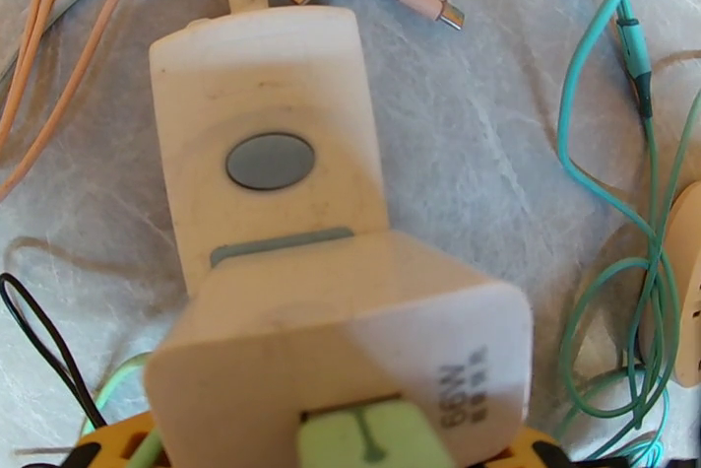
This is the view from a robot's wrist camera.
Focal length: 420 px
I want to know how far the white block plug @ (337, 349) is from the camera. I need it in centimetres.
approx. 5.3 centimetres
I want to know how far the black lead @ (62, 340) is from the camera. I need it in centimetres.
approx. 12.1 centimetres
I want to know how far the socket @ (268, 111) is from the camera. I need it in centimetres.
approx. 9.1 centimetres
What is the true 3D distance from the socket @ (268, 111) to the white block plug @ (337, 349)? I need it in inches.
approx. 2.2 inches
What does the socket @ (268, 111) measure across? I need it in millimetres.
approx. 50 millimetres
